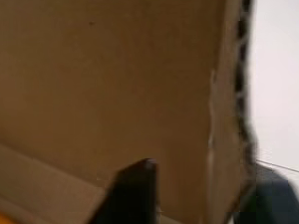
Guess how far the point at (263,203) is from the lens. roughly 7.1 centimetres
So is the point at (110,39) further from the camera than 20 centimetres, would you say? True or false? false
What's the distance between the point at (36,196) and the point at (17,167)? roughly 2.2 centimetres
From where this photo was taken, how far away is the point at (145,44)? roughly 9.2 centimetres
